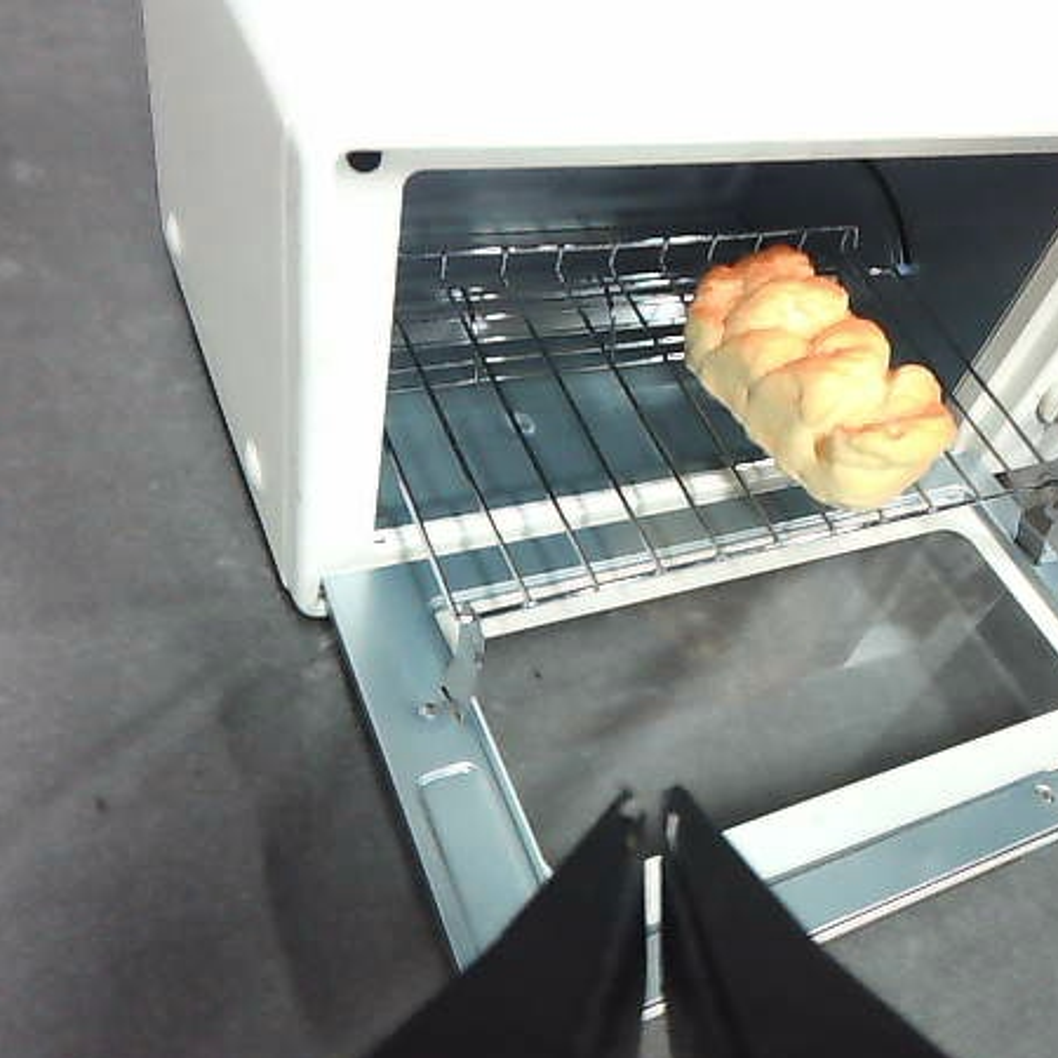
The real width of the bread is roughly 6 centimetres.
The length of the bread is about 11 centimetres.
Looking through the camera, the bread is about 37 centimetres away.
